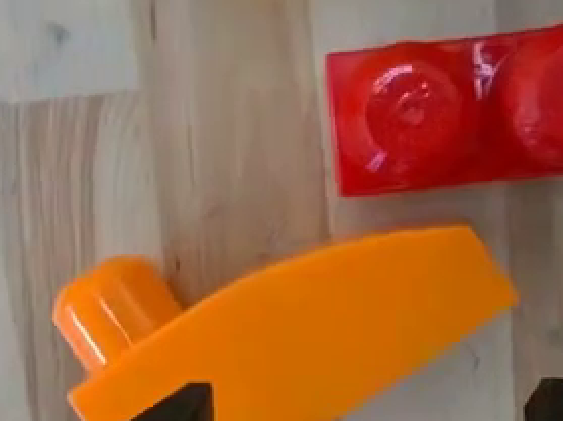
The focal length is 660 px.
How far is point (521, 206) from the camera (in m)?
0.161
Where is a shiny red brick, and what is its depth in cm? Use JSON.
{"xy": [485, 105], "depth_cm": 12.7}
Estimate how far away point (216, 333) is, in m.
0.140
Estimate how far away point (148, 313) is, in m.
0.150
